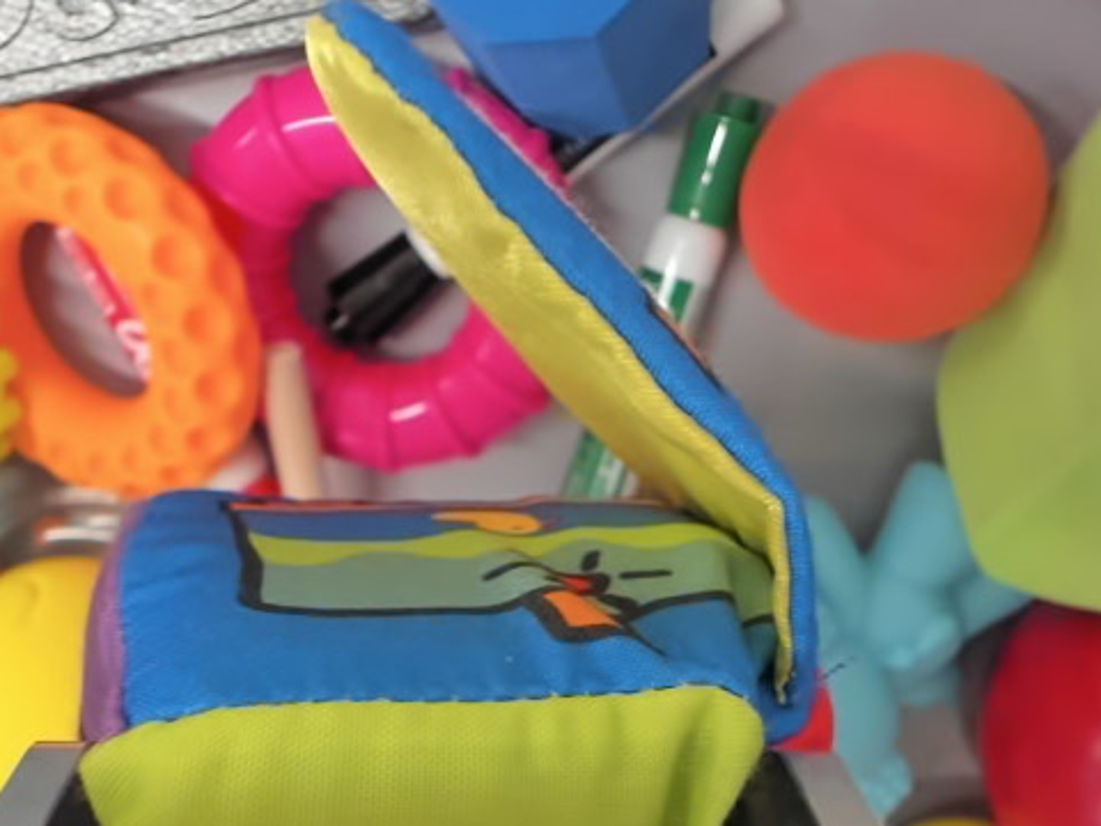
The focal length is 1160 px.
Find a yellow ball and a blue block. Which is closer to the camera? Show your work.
Yellow ball: pixel (5, 682), depth ≈ 25.1 cm
Blue block: pixel (581, 17), depth ≈ 20.9 cm
Comparison: 20.9 < 25.1
Answer: blue block
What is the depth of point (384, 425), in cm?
27.4
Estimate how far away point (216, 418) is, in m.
0.250
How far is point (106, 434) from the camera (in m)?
0.269
